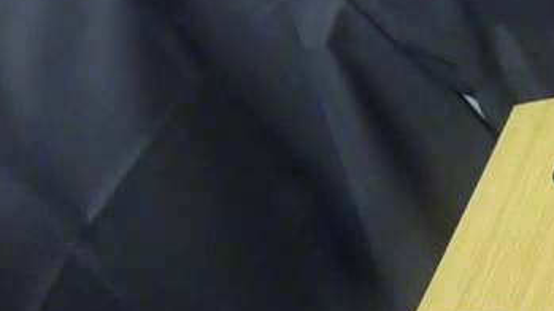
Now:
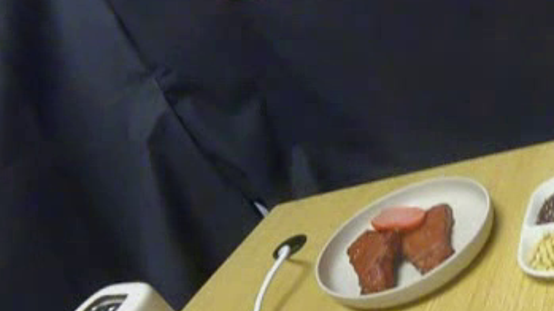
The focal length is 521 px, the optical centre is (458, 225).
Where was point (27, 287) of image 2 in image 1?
[215, 239]
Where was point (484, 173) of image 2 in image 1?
out of view
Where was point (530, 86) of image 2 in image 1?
out of view
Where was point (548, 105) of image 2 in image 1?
out of view
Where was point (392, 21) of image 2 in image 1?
out of view
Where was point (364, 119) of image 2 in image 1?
out of view
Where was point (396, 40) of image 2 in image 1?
out of view
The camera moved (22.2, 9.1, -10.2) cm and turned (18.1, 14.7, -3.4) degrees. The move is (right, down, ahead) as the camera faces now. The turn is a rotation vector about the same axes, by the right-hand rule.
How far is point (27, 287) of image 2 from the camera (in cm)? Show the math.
Same point in image 1: (215, 239)
Lens distortion: too large to triangulate
Depth by eye ~ 73.5 cm
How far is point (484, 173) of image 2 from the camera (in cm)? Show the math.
Same point in image 1: out of view, so can't triangulate
Depth by eye ~ 66.2 cm
